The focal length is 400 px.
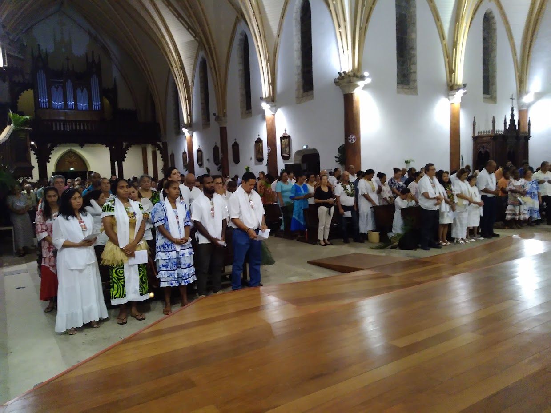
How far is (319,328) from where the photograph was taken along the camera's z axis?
293 cm

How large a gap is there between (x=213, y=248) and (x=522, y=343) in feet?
11.4

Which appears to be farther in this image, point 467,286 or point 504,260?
point 504,260

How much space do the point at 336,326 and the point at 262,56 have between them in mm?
13492

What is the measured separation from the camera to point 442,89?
46.2 ft

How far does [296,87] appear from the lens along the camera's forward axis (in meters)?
14.1

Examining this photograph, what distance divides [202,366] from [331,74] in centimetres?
1168

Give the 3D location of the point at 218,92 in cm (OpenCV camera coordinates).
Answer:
(-255, -509, 1800)

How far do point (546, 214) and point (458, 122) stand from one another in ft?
16.9

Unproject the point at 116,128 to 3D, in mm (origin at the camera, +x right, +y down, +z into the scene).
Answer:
(-8657, -4256, 21984)

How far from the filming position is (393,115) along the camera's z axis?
1302cm

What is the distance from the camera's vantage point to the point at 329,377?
224 centimetres

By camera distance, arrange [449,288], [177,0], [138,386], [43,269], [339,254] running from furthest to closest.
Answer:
[177,0]
[339,254]
[43,269]
[449,288]
[138,386]

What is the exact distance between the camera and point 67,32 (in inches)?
901

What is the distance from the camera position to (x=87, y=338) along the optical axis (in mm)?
4070

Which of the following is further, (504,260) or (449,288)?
(504,260)

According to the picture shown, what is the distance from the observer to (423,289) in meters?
3.70

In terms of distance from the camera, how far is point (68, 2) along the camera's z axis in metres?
22.2

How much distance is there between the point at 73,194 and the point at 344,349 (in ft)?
10.4

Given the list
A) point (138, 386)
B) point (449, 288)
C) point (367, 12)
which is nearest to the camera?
point (138, 386)

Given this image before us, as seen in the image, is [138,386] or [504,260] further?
[504,260]

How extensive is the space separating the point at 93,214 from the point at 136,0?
53.7ft

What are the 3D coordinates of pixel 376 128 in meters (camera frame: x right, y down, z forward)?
(3.19, -2.45, 12.71)
